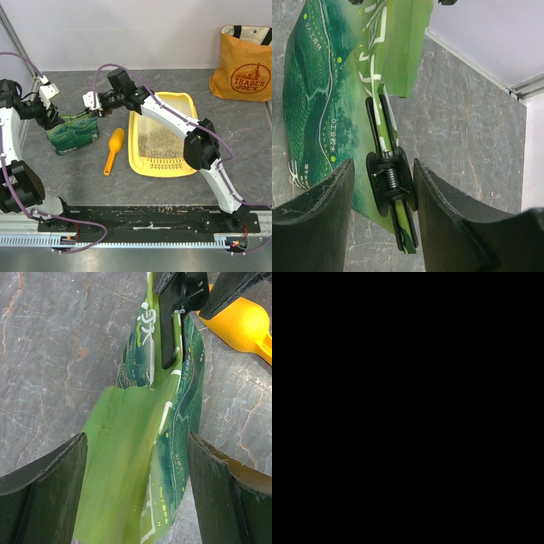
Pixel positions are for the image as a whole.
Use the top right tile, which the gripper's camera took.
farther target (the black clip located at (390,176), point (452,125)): point (452,125)
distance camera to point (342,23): 19.8 cm
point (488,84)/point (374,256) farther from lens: point (488,84)
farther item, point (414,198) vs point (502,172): point (502,172)
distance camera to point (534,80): 60.2 cm
